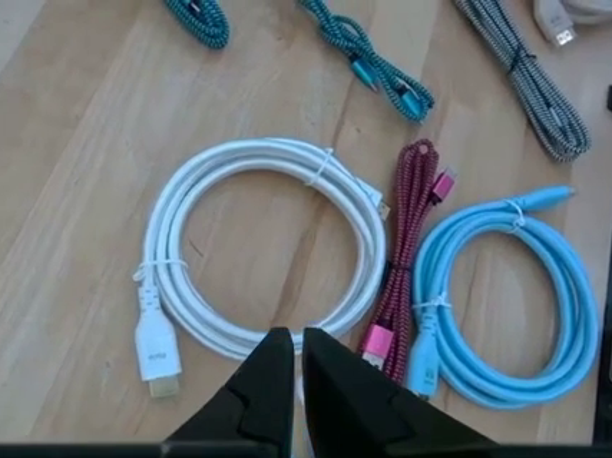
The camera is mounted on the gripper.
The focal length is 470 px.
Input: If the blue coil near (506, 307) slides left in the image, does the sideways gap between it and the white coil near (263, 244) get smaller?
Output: yes
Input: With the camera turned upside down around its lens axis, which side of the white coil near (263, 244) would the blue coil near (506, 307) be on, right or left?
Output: left
